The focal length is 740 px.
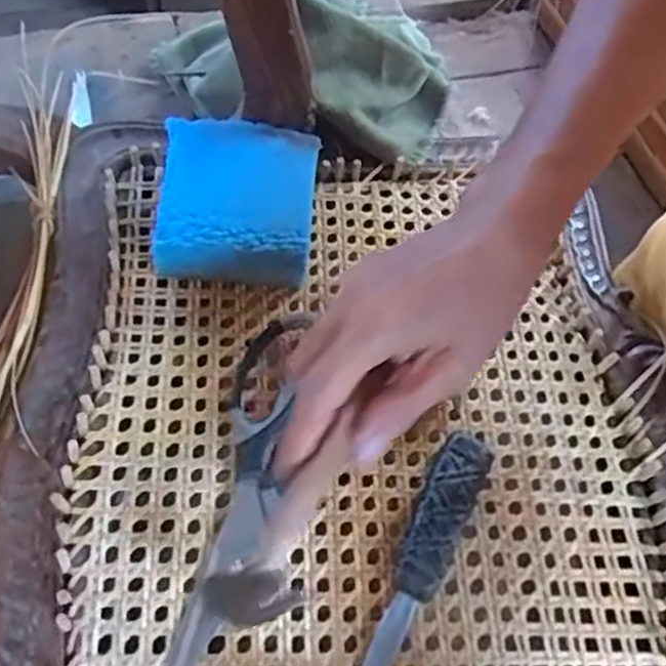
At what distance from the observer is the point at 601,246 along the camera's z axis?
522 millimetres

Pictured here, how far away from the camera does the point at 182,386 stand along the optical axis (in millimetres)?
425

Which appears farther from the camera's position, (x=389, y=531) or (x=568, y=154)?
(x=389, y=531)

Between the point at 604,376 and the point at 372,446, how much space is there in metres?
0.198

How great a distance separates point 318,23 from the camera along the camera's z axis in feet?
1.591

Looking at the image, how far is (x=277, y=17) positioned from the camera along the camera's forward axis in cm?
41.1

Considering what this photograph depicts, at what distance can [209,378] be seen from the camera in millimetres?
430

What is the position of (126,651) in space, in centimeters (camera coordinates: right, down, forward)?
(-9.8, 15.0, 36.3)

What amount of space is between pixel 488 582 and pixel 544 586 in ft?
0.103

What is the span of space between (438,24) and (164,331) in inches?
60.41

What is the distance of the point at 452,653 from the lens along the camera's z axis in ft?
1.284

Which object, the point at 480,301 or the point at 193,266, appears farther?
the point at 193,266

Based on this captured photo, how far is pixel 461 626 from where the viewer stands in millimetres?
398

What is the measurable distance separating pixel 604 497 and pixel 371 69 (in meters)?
0.320

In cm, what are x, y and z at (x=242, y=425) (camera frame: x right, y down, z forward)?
(-5.0, 5.0, 41.1)

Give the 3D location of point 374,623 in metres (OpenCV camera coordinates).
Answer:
(0.020, 0.145, 0.390)

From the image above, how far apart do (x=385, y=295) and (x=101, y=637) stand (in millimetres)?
211

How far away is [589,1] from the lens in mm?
369

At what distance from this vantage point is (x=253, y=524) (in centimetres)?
39.5

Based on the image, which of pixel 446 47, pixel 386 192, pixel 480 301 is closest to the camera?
pixel 480 301

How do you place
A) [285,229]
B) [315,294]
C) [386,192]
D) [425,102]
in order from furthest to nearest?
[425,102] > [386,192] > [315,294] > [285,229]

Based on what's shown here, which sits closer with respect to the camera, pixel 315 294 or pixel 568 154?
pixel 568 154

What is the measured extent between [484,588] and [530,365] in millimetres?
138
